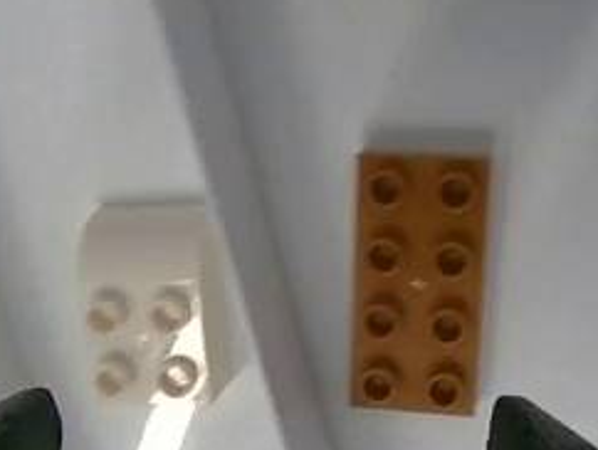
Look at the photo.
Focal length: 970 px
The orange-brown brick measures 3.1 centimetres across.
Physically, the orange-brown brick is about 6.2 centimetres in length.
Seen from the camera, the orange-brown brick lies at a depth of 23.3 centimetres.
